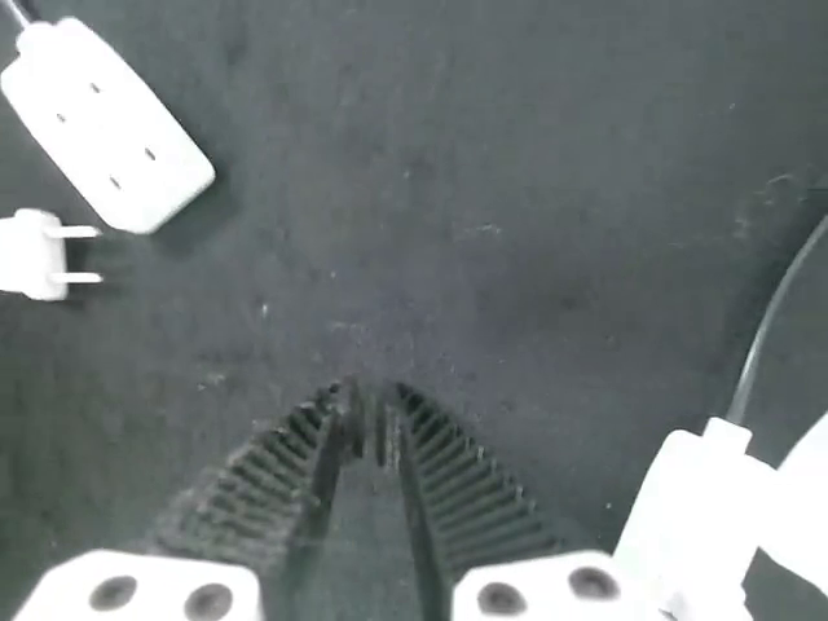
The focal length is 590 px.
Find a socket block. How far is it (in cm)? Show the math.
Location: (109, 122)
Edge pixels: (53, 159), (146, 84)
Size in the image = sqrt((146 - 53)^2 + (159 - 84)^2) = 119 px
Real size: about 3.3 cm
Depth = focal length * real size / size in the image = 590 * 3.3 / 119 = 16.4 cm
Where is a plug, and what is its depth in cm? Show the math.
Location: (32, 255)
Edge pixels: (51, 212), (51, 300)
Size in the image = 300 - 212 = 88 px
Real size: about 2.5 cm
Depth = focal length * real size / size in the image = 590 * 2.5 / 88 = 16.8 cm
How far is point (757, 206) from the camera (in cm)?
17.4
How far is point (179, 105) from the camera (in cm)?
16.7
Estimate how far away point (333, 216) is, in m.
0.172
